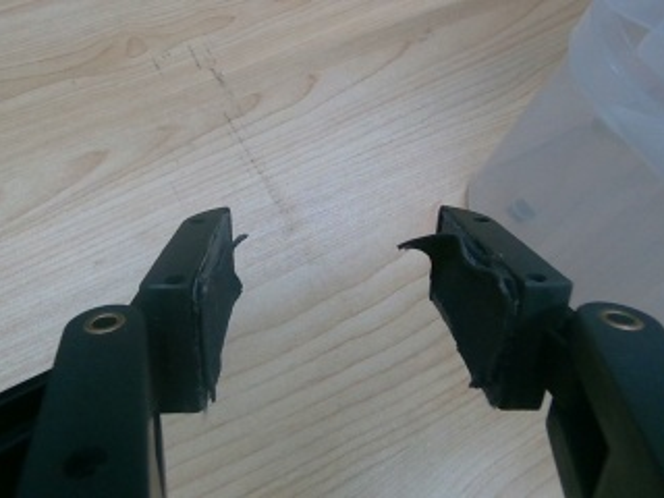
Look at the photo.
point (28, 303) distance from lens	17.9 cm
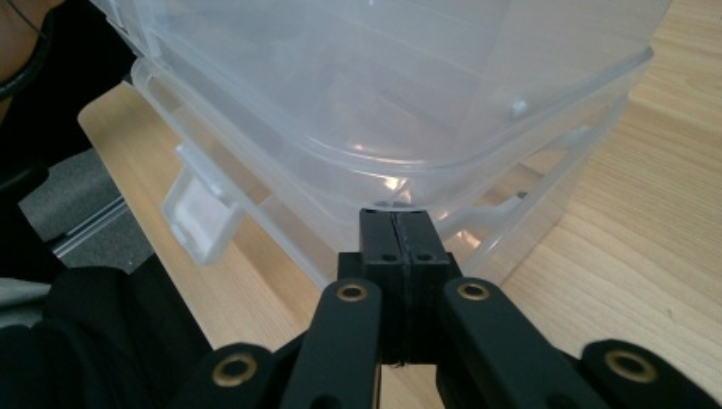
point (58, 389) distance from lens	25.6 cm
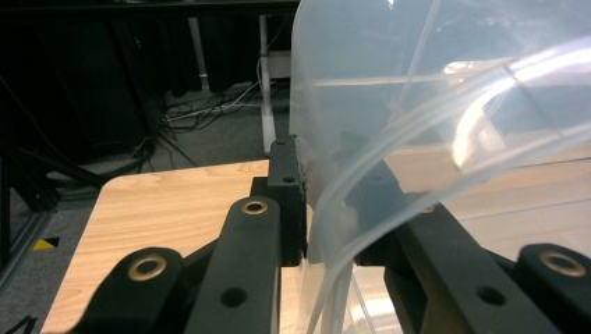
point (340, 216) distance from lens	8.5 cm
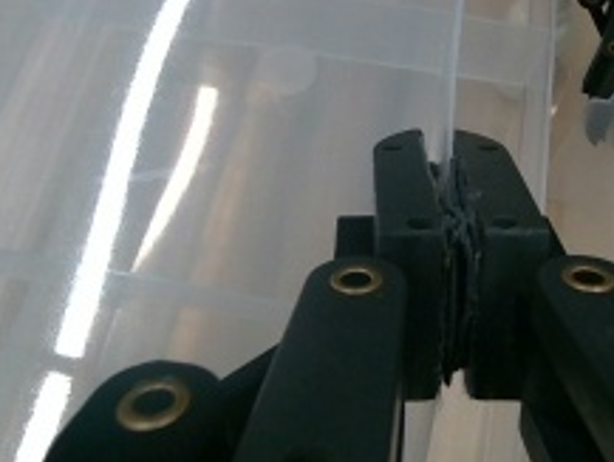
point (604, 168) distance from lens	22.4 cm
